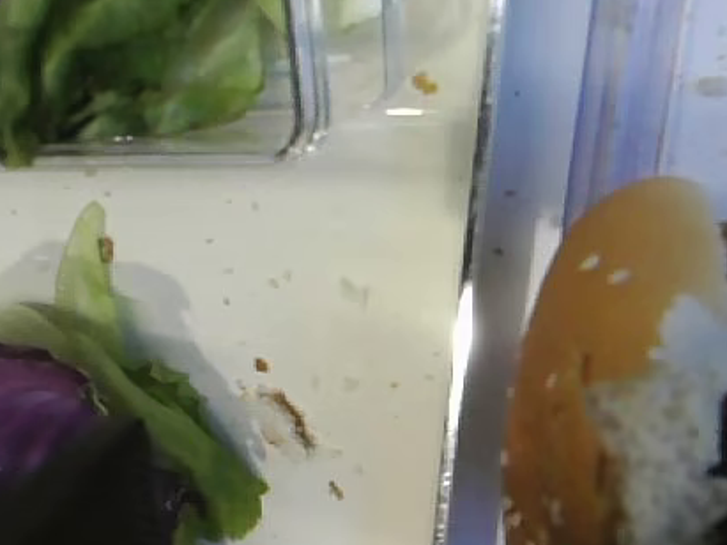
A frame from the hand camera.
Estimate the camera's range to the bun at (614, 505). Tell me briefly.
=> 10.0 centimetres from the camera.
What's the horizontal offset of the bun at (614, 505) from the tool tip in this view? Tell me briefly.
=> Just about 2.2 centimetres right.
